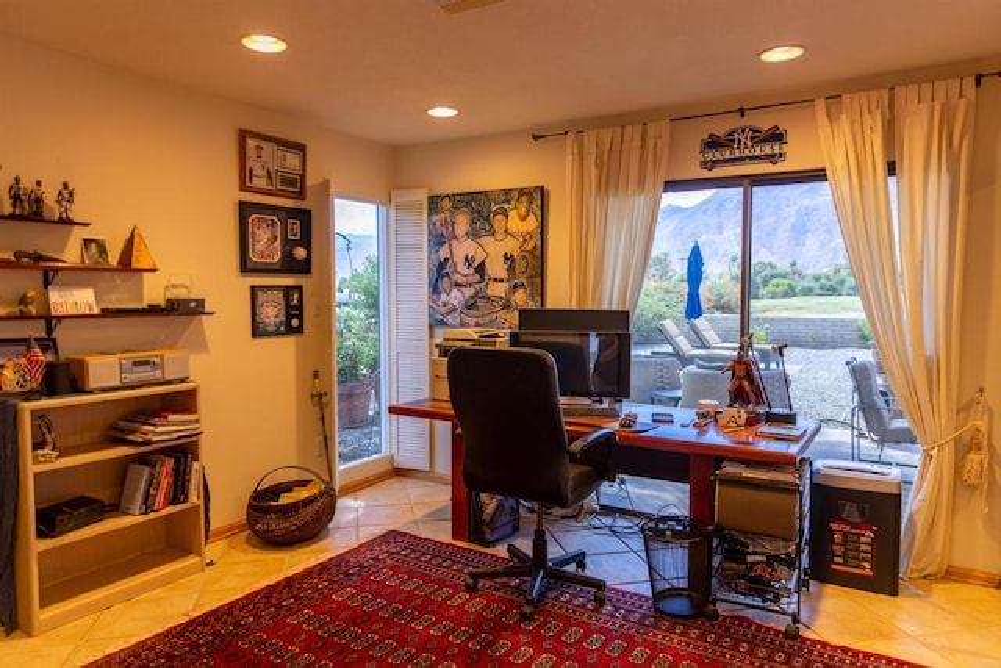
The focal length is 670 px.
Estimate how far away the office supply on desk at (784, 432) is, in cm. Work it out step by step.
Edge pixels: (756, 430), (804, 434)
Actual span ≈ 21.2 cm
Span in the image = √((804 − 756)² + (434 − 430)²) = 48 px
Distance from the camera = focal length × actual span / span in the image = 670 × 21.2 / 48 = 295.9 cm
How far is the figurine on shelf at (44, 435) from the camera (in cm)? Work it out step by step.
Edge pixels: (44, 413), (44, 463)
Actual span ≈ 20.7 cm
Span in the image = 463 − 413 = 50 px
Distance from the camera = focal length × actual span / span in the image = 670 × 20.7 / 50 = 277.4 cm
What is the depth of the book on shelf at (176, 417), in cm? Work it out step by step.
Edge pixels: (145, 418), (199, 417)
Actual span ≈ 25.1 cm
Span in the image = √((199 − 145)² + (418 − 417)²) = 54 px
Distance from the camera = focal length × actual span / span in the image = 670 × 25.1 / 54 = 311.4 cm
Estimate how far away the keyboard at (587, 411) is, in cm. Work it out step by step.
Edge pixels: (561, 410), (618, 410)
Actual span ≈ 28.6 cm
Span in the image = 618 − 561 = 57 px
Distance from the camera = focal length × actual span / span in the image = 670 × 28.6 / 57 = 336.2 cm
